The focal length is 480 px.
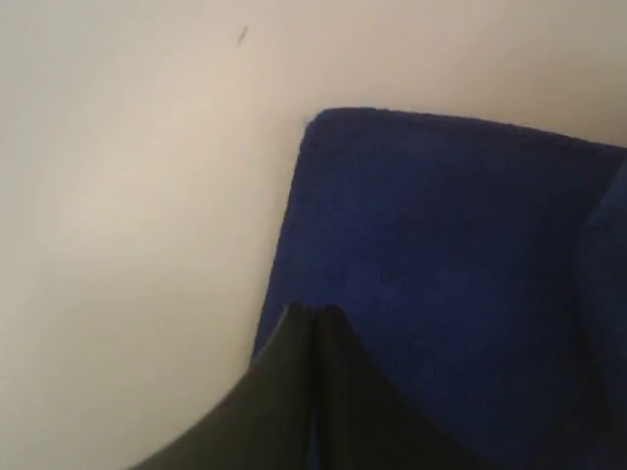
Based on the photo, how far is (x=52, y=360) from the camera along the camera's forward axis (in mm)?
161

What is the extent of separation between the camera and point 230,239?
16.0 cm

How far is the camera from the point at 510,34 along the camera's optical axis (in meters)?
0.157

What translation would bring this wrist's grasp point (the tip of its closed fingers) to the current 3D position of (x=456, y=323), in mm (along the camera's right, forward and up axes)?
(44, 27, -1)

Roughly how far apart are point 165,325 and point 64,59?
3.88 inches

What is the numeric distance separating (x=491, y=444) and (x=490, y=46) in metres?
0.123

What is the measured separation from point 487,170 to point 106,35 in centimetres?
13.6

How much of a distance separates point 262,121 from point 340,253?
5.1 centimetres

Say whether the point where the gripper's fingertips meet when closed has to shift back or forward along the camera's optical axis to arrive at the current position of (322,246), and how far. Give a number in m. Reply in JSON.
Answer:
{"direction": "forward", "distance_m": 0.032}

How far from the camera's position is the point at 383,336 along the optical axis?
0.149m

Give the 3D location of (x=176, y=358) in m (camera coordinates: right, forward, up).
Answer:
(-0.044, 0.158, -0.047)

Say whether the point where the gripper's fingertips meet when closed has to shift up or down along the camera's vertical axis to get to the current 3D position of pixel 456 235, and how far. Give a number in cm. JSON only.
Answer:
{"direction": "up", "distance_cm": 2.6}

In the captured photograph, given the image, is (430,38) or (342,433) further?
(430,38)

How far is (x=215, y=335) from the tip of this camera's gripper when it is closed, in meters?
0.049

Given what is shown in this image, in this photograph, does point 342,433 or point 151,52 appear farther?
point 151,52

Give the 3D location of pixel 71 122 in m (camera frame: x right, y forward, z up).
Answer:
(-0.083, 0.167, 0.032)

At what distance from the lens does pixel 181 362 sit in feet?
0.518

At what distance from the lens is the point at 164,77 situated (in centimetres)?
16.6

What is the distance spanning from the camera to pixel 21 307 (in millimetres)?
164

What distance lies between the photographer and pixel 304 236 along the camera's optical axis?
15.3 cm

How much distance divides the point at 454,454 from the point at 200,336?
0.362 ft

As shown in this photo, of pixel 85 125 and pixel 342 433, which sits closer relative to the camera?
pixel 342 433

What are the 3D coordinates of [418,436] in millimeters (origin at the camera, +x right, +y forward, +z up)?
(15, 67, -30)

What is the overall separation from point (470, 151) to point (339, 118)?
0.139ft

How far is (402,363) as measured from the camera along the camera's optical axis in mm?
148
